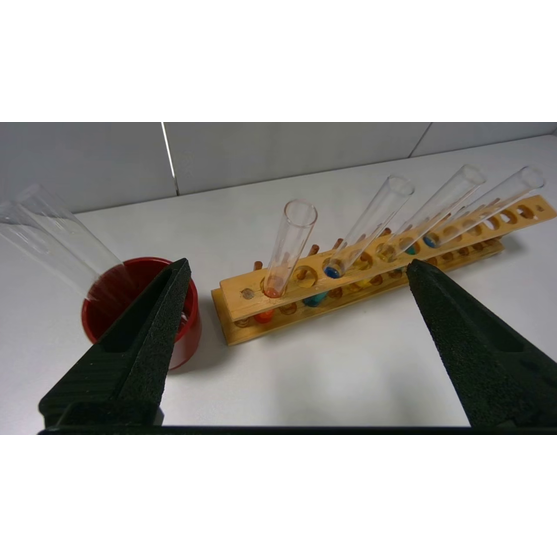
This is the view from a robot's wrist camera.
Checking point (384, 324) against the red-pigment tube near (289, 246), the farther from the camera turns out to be point (384, 324).
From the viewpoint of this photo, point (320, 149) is 0.40 m away.
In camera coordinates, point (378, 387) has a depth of 0.29 m.
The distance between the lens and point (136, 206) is 0.37 m.
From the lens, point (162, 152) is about 0.32 m away.
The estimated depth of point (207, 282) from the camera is 0.33 m.
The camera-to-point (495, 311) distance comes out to 0.36 m.
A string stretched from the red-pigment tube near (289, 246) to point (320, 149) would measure 0.29 m.
